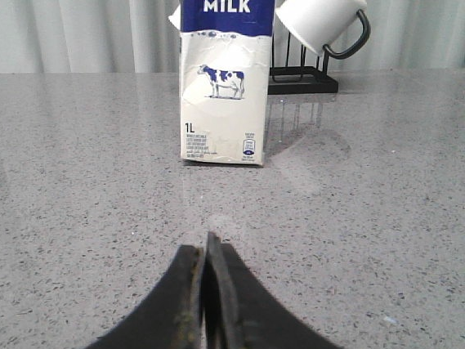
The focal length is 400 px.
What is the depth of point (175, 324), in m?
0.07
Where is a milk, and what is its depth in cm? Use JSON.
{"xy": [225, 34], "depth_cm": 31.3}
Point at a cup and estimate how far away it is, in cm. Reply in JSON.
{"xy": [316, 22], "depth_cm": 51.7}
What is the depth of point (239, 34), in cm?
31.1
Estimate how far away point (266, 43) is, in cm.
31.1
